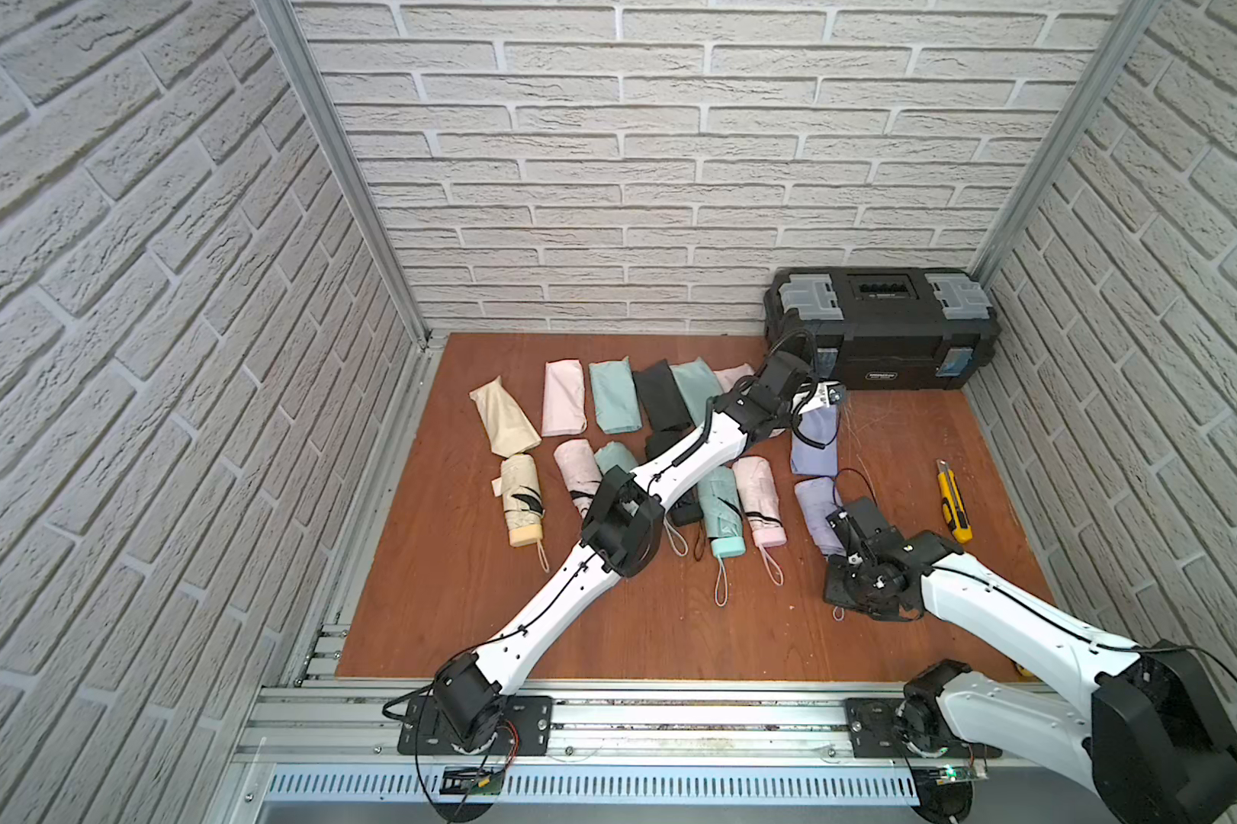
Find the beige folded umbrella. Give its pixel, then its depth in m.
(517, 486), 0.947 m
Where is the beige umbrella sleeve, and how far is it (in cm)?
(508, 429), 104.0 cm
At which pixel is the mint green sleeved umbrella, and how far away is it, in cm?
(613, 391), 111.7 cm
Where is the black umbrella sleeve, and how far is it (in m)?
(662, 402), 1.098 m
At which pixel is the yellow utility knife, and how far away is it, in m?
(952, 505), 0.955 m
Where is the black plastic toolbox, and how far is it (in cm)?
(910, 328), 102.0 cm
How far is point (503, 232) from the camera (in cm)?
107.9
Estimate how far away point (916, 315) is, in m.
1.031
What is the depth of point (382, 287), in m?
1.113
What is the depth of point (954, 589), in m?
0.562
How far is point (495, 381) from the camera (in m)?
1.078
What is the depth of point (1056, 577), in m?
0.935
